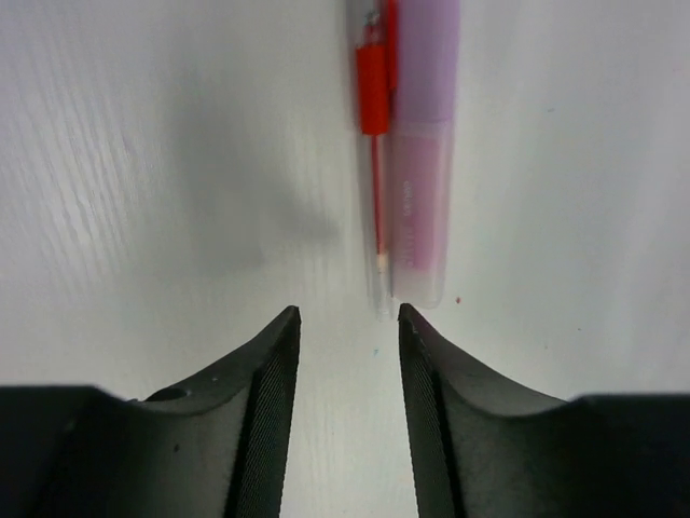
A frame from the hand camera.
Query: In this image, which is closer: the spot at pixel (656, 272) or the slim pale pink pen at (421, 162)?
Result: slim pale pink pen at (421, 162)
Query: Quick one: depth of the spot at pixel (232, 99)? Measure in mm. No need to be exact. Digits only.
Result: 141
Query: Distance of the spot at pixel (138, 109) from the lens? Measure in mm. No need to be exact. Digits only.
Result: 132
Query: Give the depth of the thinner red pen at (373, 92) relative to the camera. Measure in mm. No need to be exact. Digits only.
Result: 149
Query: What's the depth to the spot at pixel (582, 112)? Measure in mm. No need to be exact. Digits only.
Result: 193
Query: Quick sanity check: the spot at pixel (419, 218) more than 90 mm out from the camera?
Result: yep
